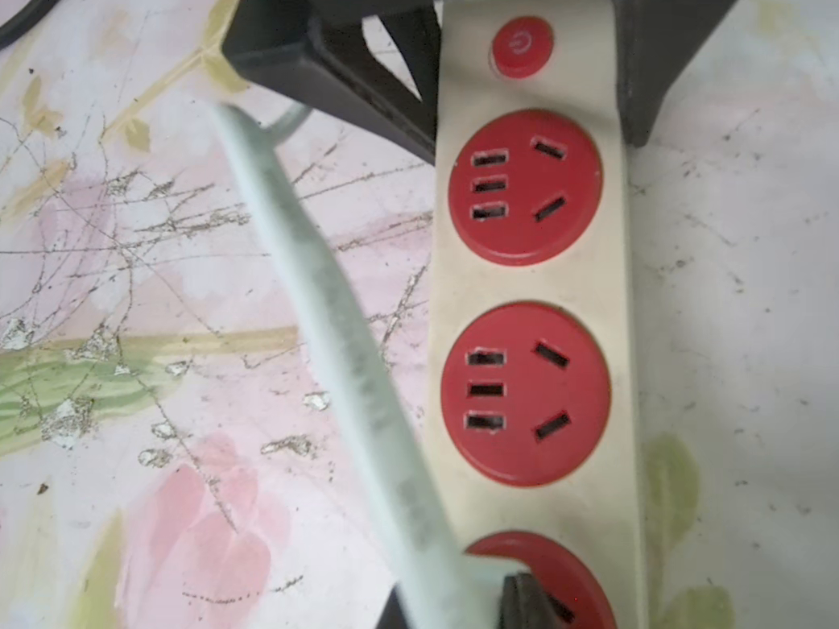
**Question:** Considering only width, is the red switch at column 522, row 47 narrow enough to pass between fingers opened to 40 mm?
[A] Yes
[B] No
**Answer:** [A]

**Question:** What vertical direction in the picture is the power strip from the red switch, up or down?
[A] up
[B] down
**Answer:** [B]

